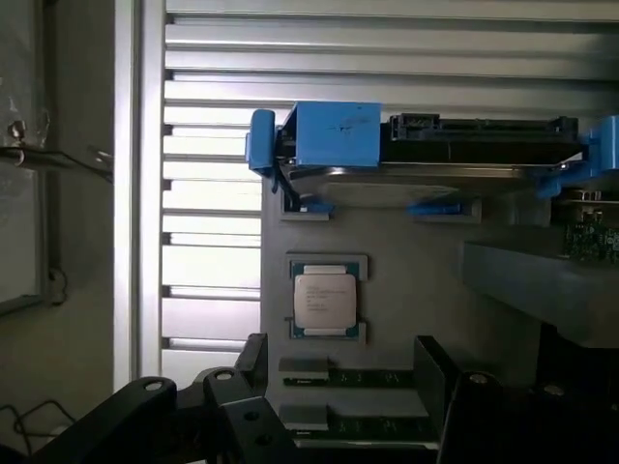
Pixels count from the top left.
Operator: how wide the small square silvery-grey cpu is, in centimeters? Roughly is fine. Use a full sentence.
Robot: Measured across, the small square silvery-grey cpu comes to 4 cm.
